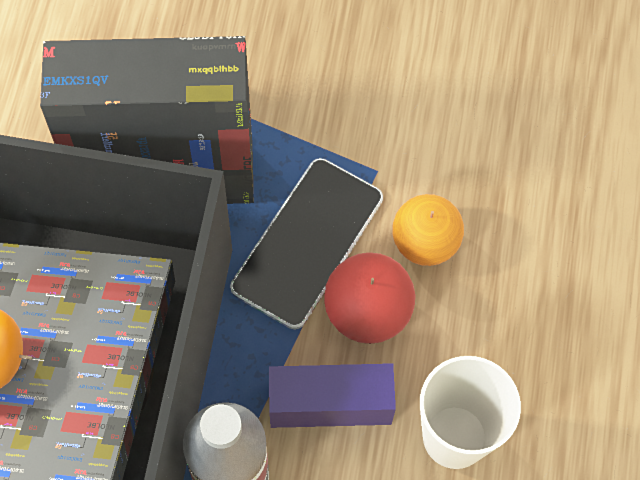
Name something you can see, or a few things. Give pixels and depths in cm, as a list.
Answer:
- phone (306, 243): 120.6 cm
- block (331, 395): 110.6 cm

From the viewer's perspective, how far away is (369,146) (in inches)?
49.41

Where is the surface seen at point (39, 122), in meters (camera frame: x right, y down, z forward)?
(-0.271, -0.113, 1.258)

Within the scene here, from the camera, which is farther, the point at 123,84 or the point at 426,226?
the point at 426,226

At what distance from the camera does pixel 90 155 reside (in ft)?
3.468

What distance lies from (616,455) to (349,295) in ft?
0.901

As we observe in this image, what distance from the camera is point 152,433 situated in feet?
3.740

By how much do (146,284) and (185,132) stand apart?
0.132 meters

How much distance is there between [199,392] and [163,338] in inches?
2.62

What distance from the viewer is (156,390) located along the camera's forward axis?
3.789 feet

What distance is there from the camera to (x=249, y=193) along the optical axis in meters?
1.208

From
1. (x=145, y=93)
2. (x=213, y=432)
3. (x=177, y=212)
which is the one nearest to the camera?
(x=213, y=432)

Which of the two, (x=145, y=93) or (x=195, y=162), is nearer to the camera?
(x=145, y=93)

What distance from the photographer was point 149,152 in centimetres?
112.2

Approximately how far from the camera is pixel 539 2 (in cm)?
132.1

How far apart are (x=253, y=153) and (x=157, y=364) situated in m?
0.227

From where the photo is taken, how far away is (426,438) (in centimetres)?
108.8

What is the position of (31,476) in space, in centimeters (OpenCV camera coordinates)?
(-21.7, 17.8, 98.3)
